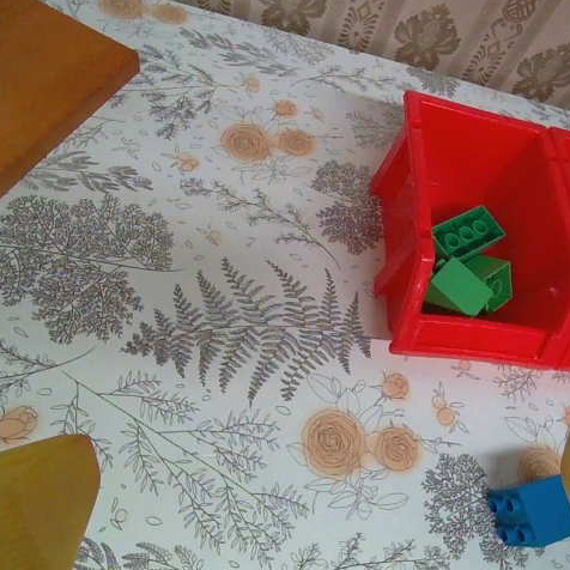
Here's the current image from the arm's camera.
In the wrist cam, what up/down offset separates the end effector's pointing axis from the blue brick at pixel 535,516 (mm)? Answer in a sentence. You need 162mm down.
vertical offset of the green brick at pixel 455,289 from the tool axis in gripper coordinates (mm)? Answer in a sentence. The up/down move of the end effector in its own frame that lines it up with the green brick at pixel 455,289 is 71mm down.
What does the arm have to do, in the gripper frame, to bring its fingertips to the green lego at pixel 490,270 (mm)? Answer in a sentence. The TCP reaches the green lego at pixel 490,270 after a tool-frame translation of 121mm to the right, 67mm down and 239mm forward.
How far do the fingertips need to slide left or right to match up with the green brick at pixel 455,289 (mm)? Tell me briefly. 90mm to the right or so.
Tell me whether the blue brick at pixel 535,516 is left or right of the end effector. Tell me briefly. Easy: right.
